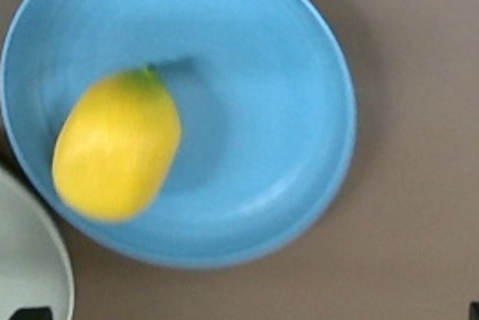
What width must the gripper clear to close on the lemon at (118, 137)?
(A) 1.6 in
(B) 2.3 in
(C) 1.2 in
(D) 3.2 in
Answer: B
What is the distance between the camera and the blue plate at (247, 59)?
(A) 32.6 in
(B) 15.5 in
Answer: B
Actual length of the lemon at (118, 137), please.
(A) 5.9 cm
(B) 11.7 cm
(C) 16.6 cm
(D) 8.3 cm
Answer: D
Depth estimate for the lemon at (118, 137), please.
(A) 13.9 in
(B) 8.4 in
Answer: A
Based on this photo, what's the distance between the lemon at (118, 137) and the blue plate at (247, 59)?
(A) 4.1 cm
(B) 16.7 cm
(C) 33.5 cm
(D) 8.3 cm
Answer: D
